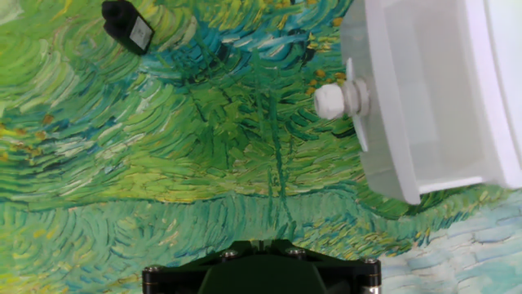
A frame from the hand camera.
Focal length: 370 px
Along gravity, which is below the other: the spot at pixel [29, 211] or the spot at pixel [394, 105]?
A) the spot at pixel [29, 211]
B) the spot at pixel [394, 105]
A) the spot at pixel [29, 211]
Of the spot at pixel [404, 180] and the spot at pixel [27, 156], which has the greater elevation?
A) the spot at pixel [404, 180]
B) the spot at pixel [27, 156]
A) the spot at pixel [404, 180]
